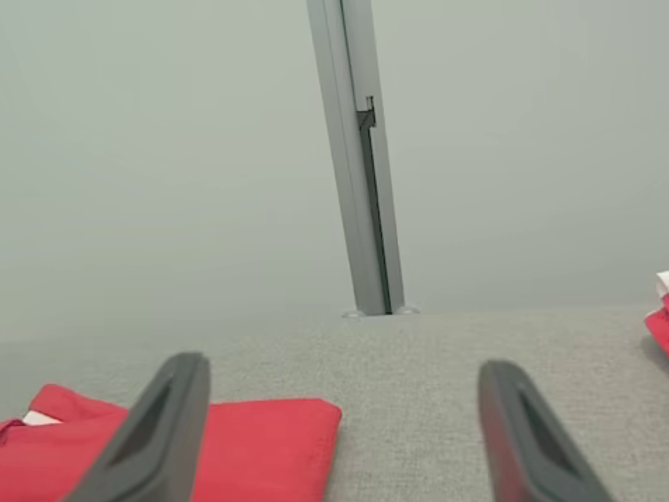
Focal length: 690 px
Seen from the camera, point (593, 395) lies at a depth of 38 cm.
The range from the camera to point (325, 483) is 32 cm.
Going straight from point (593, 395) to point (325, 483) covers 16 cm.
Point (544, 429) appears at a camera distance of 9 cm.
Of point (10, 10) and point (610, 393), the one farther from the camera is point (10, 10).
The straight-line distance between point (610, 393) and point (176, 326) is 69 cm.
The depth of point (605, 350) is 44 cm.
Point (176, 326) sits 96 cm from the camera.
